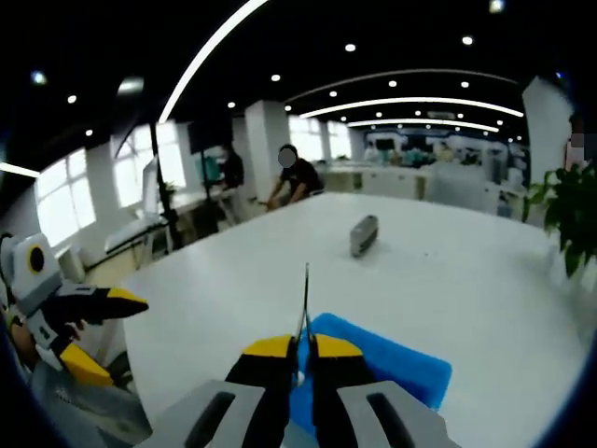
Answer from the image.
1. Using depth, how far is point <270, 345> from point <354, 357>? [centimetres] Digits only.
3.9
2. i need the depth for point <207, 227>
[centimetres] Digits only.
233.0
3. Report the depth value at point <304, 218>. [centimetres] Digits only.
76.2
